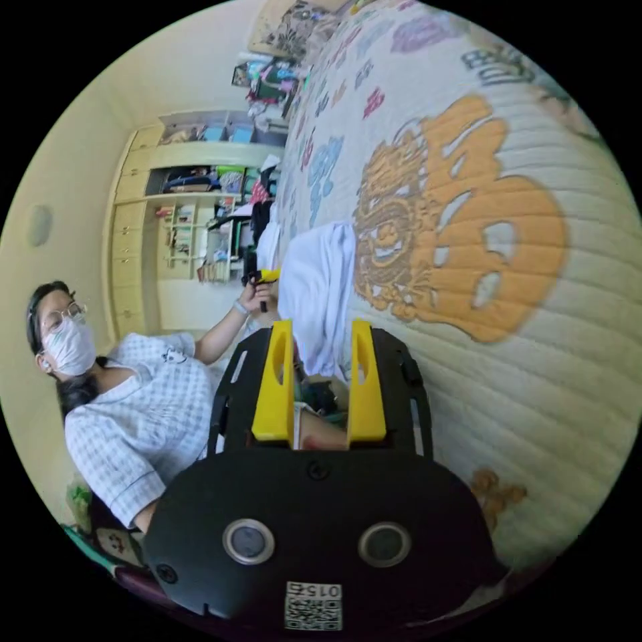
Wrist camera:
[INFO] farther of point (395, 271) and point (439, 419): point (395, 271)
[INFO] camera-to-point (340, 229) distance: 177 mm
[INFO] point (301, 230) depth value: 364 mm
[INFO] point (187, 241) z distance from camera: 2379 mm
